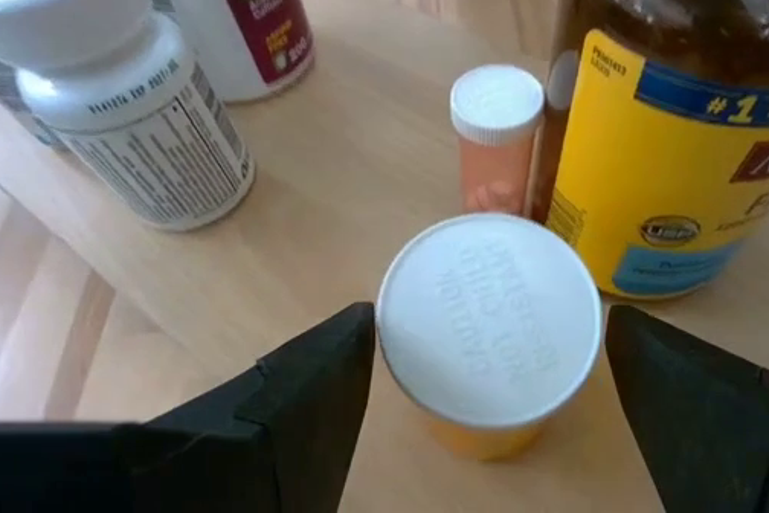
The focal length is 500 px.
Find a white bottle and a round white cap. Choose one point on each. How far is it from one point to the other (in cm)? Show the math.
White bottle: pixel (112, 83), depth ≈ 16.1 cm
Round white cap: pixel (54, 14), depth ≈ 14.1 cm
Difference across the image ≈ 1.3 cm
Depth difference = 16.1 - 14.1 = 2.0 cm
Distance = sqrt(difference across the image^2 + depth difference^2) = sqrt(1.3^2 + 2.0^2) = 2.4 cm
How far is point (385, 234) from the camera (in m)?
0.208
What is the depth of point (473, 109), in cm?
15.5
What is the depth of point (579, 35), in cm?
12.4
